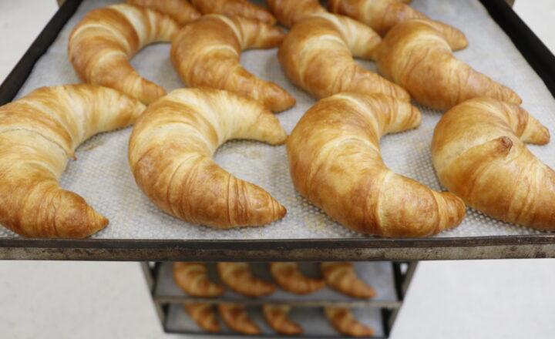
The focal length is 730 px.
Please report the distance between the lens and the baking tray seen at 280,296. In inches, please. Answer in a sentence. The camera sees the baking tray seen at 280,296 at a depth of 50.1 in.
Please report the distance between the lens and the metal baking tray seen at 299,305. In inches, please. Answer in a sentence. The camera sees the metal baking tray seen at 299,305 at a depth of 50.1 in.
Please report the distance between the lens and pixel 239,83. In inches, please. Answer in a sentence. The camera sees pixel 239,83 at a depth of 43.4 in.
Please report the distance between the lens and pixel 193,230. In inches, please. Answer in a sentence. The camera sees pixel 193,230 at a depth of 38.3 in.
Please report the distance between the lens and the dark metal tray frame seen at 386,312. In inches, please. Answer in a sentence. The camera sees the dark metal tray frame seen at 386,312 at a depth of 53.7 in.
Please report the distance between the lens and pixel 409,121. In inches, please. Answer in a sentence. The camera sees pixel 409,121 at a depth of 42.2 in.
